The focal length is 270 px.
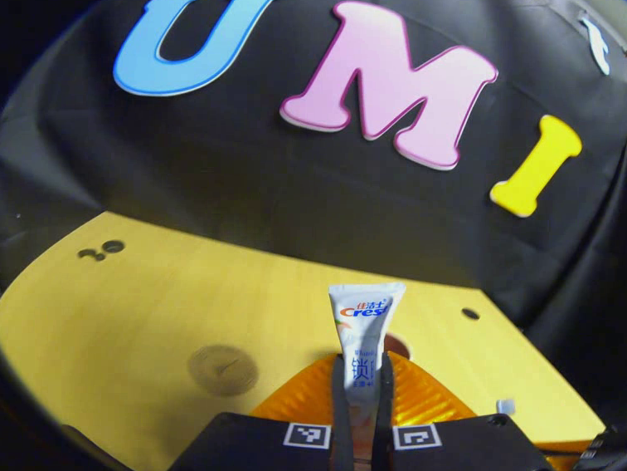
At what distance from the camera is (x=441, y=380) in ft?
1.10

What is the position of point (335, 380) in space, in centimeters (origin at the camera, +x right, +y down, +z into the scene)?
(0.7, 7.3, 10.3)

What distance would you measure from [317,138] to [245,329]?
0.38 m

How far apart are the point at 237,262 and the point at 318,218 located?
0.21m

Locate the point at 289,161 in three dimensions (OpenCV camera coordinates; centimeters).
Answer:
(-4.8, -15.4, 47.5)

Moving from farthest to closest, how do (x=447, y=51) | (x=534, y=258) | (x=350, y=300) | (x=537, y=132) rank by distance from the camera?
(x=534, y=258), (x=537, y=132), (x=447, y=51), (x=350, y=300)

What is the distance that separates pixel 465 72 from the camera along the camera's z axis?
363 millimetres

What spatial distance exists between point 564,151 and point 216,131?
32.52 inches

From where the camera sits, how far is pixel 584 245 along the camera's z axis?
0.56 m

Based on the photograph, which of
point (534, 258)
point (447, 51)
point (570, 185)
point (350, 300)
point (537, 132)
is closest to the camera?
point (350, 300)

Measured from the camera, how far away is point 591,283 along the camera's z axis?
0.53 m

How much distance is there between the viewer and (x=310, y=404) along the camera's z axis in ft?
0.28

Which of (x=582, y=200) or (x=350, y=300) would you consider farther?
(x=582, y=200)

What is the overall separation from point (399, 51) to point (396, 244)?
467 mm

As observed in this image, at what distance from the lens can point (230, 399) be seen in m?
0.26

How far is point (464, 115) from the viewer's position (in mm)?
417

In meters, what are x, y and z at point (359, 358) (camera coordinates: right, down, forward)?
(0.021, 0.070, 0.119)

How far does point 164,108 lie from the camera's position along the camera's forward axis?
0.39m

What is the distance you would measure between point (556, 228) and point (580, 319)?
0.42 m

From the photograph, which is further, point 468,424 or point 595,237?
point 595,237

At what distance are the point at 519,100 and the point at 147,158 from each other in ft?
2.65

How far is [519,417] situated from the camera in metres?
0.25
